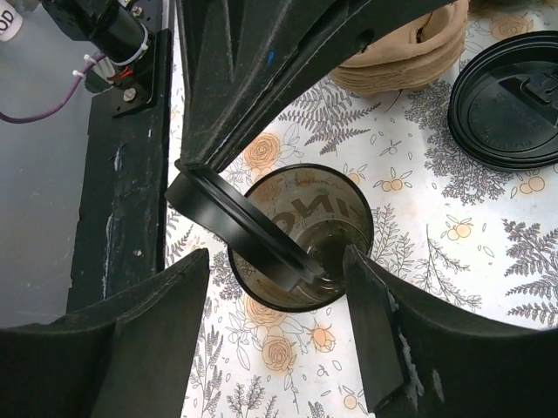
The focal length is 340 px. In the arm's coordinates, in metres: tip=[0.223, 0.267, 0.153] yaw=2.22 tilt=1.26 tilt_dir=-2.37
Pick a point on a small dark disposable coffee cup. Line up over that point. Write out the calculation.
Small dark disposable coffee cup: pixel (310, 200)
Going straight down, the gripper lands at: (276, 256)
Offset right in the image ≈ -0.005 m (as if seen from straight overhead; perspective puts the point's pixel right of the landing spot)
Offset up in the image ≈ 0.059 m
Image right, in the arm's axes = (cos(yaw), sin(yaw)) = (cos(2.22), sin(2.22)) = (-0.605, 0.797)
Image up, in the arm's axes = (-sin(yaw), cos(yaw)) = (-0.797, -0.605)
Move = offset right · image right + offset up · image up = -0.005 · (-0.605, 0.797) + 0.059 · (-0.797, -0.605) = (-0.044, -0.040) m
New position = tip + move = (0.223, 0.267) + (-0.044, -0.040) = (0.179, 0.227) m
Distance to move = √((-0.044)² + (-0.040)²) = 0.059 m
Lined up to begin with (within 0.02 m)? 0.059 ≥ 0.02, so no
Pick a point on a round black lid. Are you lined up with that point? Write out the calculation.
Round black lid: pixel (502, 112)
Going straight down, the gripper lands at: (276, 256)
Offset right in the image ≈ 0.129 m
Offset up in the image ≈ 0.117 m
Image right, in the arm's axes = (cos(yaw), sin(yaw)) = (cos(2.22), sin(2.22)) = (-0.605, 0.797)
Image up, in the arm's axes = (-sin(yaw), cos(yaw)) = (-0.797, -0.605)
Move = offset right · image right + offset up · image up = 0.129 · (-0.605, 0.797) + 0.117 · (-0.797, -0.605) = (-0.171, 0.032) m
New position = tip + move = (0.223, 0.267) + (-0.171, 0.032) = (0.052, 0.299) m
Distance to move = √((-0.171)² + 0.032²) = 0.174 m
Lined up (within 0.02 m)? 0.174 ≥ 0.02, so no
